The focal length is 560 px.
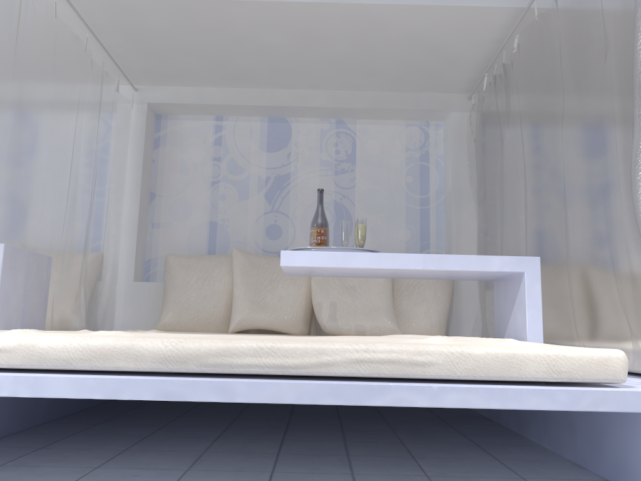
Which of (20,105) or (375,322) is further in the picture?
(375,322)

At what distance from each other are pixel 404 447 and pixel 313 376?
2.44 feet

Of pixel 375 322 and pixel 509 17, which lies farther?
pixel 375 322

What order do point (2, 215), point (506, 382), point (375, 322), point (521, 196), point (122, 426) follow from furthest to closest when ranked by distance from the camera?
point (375, 322), point (521, 196), point (122, 426), point (2, 215), point (506, 382)

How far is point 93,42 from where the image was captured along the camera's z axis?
3.13 m

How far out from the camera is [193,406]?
10.1ft

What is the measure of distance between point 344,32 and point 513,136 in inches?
41.0

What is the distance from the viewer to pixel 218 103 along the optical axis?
3663 mm

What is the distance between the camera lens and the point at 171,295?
3327mm

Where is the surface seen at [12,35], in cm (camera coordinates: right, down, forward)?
(-122, -82, 221)

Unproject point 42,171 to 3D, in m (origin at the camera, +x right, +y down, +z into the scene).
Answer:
(-1.22, -0.30, 2.44)

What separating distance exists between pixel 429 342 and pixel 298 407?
167 cm

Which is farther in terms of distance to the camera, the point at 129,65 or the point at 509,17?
the point at 129,65

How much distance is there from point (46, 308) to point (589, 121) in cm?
242

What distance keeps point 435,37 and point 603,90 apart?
4.20ft

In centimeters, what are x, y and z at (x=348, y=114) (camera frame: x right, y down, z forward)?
(19, -86, 377)

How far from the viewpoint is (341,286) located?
130 inches

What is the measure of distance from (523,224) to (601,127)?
2.76ft

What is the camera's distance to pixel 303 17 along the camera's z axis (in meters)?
2.83

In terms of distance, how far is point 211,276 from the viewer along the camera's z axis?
335cm

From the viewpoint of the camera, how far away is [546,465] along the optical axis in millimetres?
1876

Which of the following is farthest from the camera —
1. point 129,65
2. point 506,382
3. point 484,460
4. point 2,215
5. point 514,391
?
point 129,65

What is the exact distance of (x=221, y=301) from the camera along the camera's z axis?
10.8 feet
